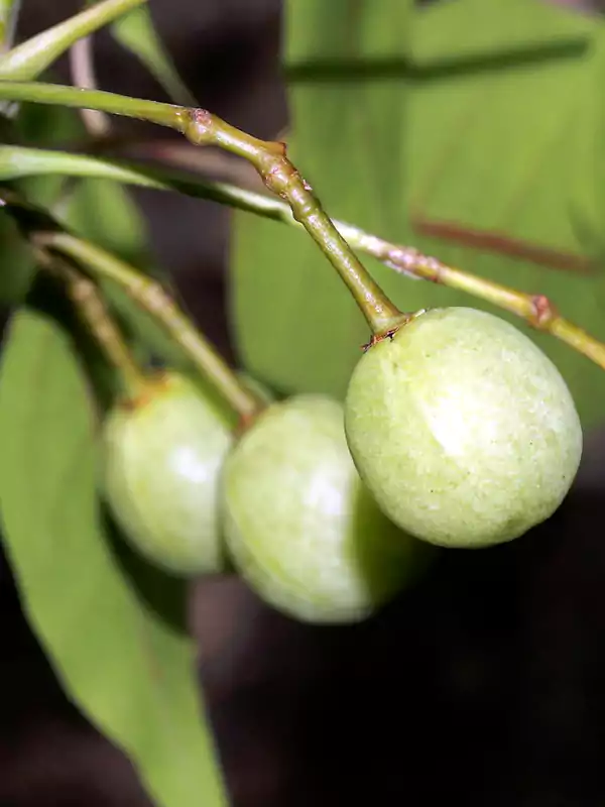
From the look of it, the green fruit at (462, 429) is 10 cm from the camera.
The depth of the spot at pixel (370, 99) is 14 cm.
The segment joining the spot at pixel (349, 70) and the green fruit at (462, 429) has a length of 5 cm.
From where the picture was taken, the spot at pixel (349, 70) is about 13 cm away.
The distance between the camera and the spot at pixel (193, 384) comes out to 13 cm.
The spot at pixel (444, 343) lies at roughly 10 cm from the camera.
